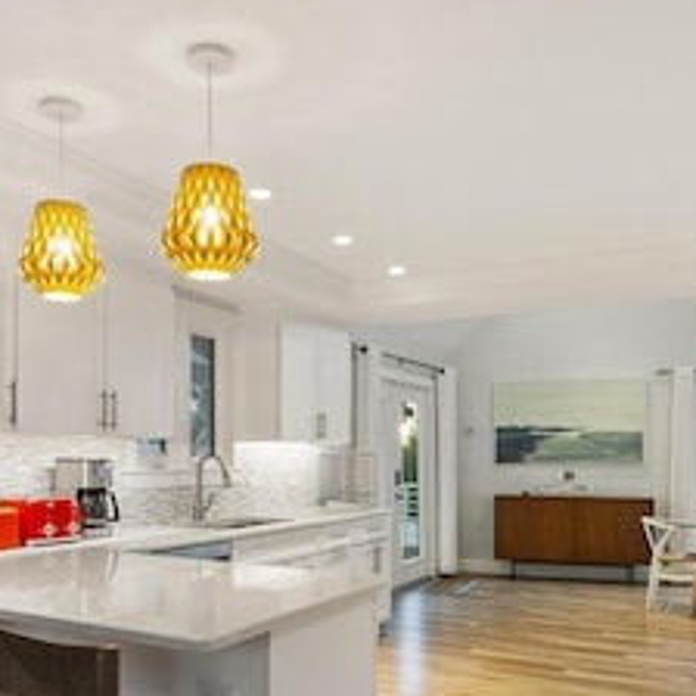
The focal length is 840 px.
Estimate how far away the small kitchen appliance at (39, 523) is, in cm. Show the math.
Endpoints: (0, 505), (77, 501)
Real size ≈ 35.8 cm
Size in pixels = sqrt((77 - 0)^2 + (505 - 501)^2) = 77 px
Depth = focal length * real size / size in pixels = 840 * 35.8 / 77 = 390.5 cm
